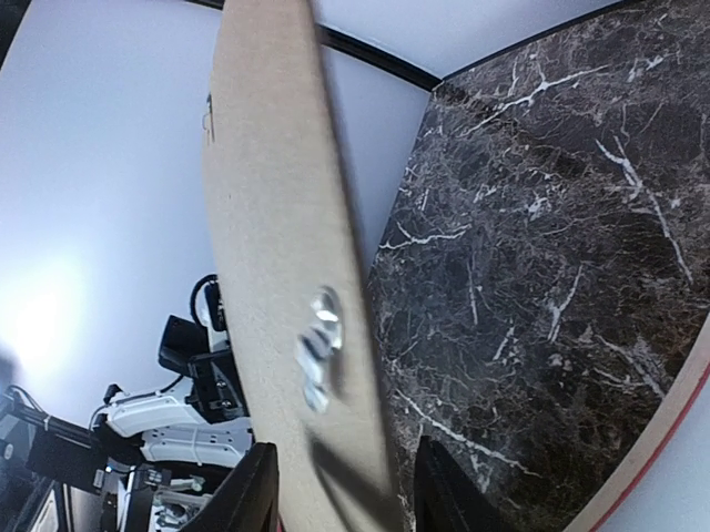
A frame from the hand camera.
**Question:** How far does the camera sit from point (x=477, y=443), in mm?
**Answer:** 331

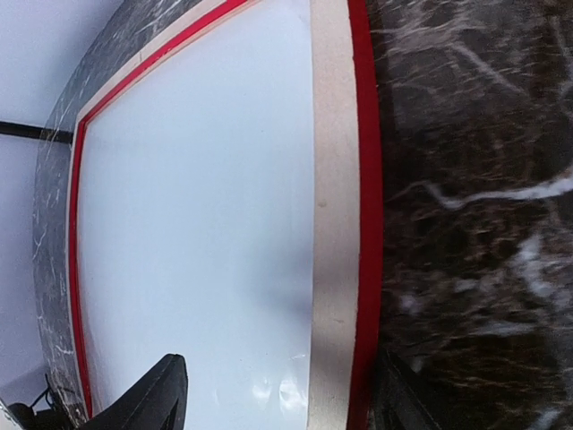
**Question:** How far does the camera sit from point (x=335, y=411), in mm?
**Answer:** 89

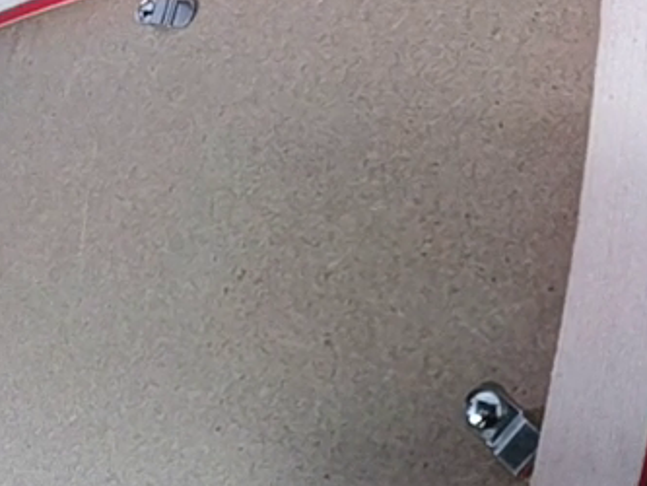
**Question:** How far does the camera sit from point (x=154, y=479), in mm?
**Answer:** 138

